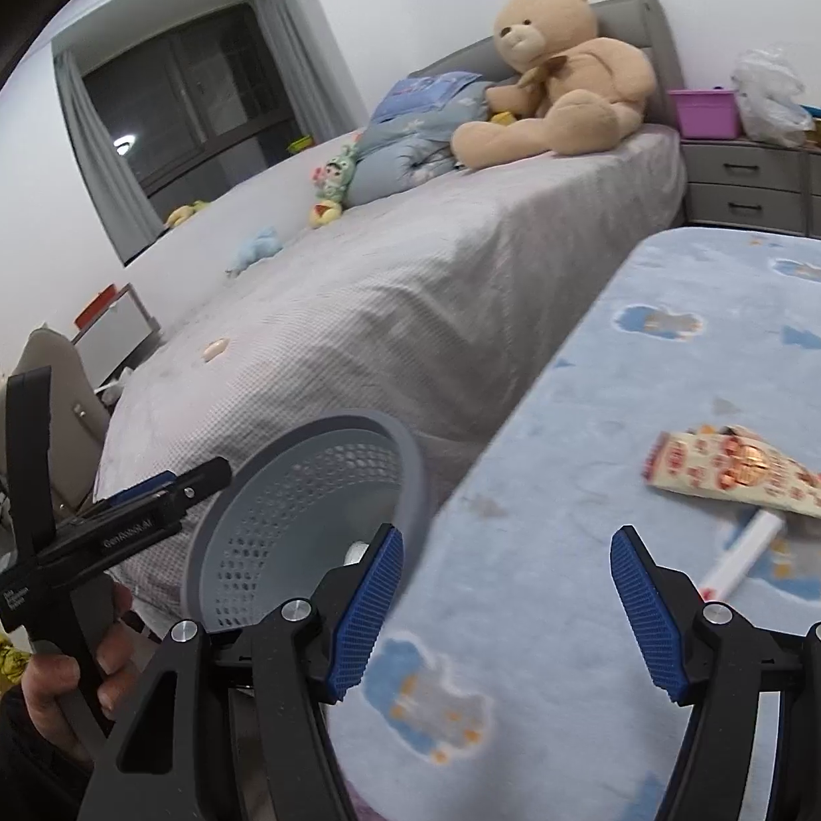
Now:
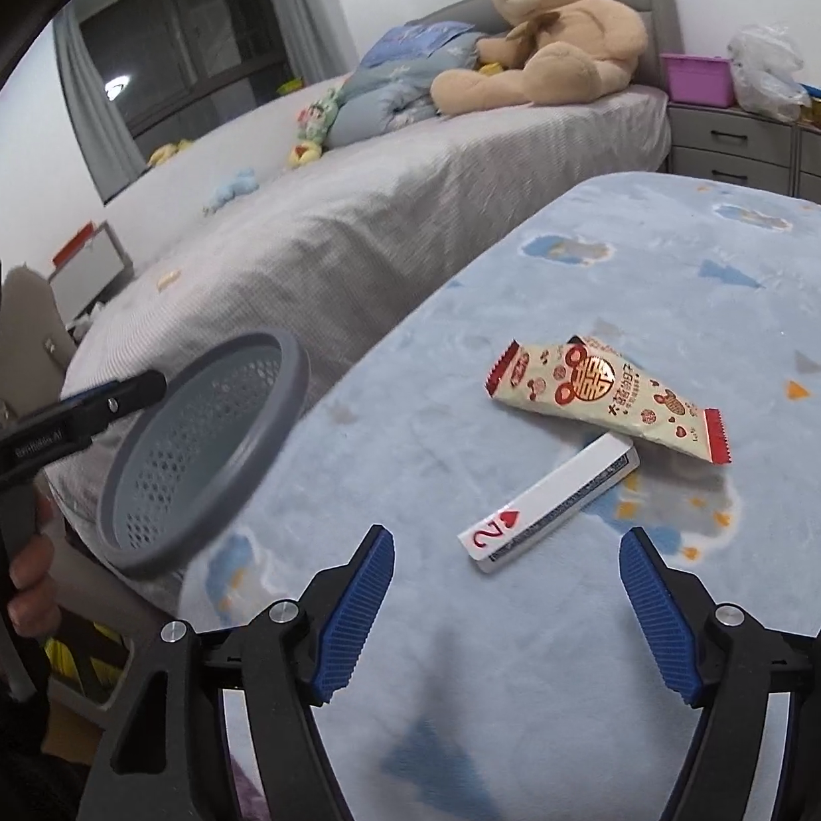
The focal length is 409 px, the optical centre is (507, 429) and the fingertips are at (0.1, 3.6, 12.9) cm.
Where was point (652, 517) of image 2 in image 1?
[799, 572]
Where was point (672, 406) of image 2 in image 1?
[809, 480]
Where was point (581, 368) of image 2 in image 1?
[737, 456]
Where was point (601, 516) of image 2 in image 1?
[764, 579]
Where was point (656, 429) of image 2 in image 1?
[803, 503]
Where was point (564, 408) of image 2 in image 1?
[727, 492]
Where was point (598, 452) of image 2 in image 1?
[761, 528]
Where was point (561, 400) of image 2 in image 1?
[723, 486]
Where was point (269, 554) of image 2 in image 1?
[446, 658]
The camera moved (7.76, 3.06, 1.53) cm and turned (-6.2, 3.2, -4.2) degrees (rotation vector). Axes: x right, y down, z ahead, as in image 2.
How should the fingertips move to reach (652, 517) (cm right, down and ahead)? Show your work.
Match in image 1: (799, 572)
Lens distortion: too large to triangulate
Depth ~ 16.4 cm
Right of the camera ~ 6.2 cm
Down from the camera ~ 3.8 cm
From the fingertips = (right, down, depth) - fingertips = (6.2, 3.8, 16.4) - (0.1, 3.6, 12.9) = (6.1, 0.2, 3.5) cm
Is that point where the fingertips would close? no
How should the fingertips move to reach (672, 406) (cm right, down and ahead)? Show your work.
Match in image 1: (809, 480)
Lens distortion: too large to triangulate
Depth ~ 17.0 cm
Right of the camera ~ 7.3 cm
Down from the camera ~ -1.0 cm
From the fingertips = (right, down, depth) - fingertips = (7.3, -1.0, 17.0) - (0.1, 3.6, 12.9) = (7.2, -4.6, 4.1) cm
Is that point where the fingertips would close? no
